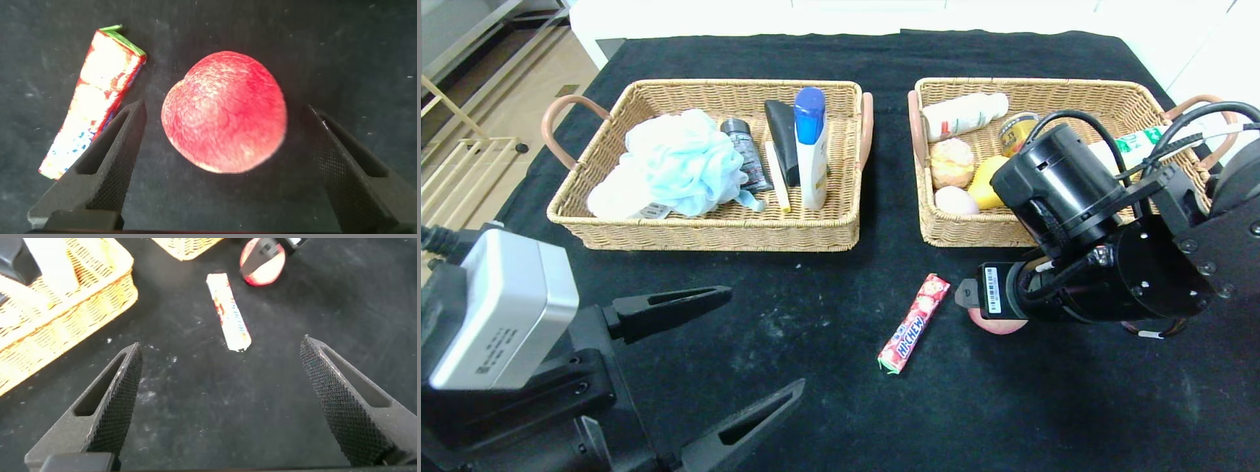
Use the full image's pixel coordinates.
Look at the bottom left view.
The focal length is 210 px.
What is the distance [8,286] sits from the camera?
280 mm

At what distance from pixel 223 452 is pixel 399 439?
0.21 m

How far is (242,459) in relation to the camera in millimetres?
248

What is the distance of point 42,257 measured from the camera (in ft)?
0.81

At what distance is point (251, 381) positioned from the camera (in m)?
0.29

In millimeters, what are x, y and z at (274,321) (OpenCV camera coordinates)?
(103, -52, 336)

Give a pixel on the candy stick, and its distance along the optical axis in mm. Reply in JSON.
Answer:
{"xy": [227, 311], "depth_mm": 307}

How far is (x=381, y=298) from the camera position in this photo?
0.39 m

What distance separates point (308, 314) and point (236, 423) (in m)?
0.22

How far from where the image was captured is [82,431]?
6.8cm

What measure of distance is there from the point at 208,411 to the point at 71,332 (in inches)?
7.60

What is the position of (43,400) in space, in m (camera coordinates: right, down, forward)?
(-0.191, 0.053, 0.240)

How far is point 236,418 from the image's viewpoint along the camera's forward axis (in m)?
0.27

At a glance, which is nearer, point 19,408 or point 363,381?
point 363,381

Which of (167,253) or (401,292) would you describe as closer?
(167,253)

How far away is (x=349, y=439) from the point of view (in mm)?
82

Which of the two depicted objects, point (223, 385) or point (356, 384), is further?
point (223, 385)

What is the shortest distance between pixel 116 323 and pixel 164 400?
12.9cm
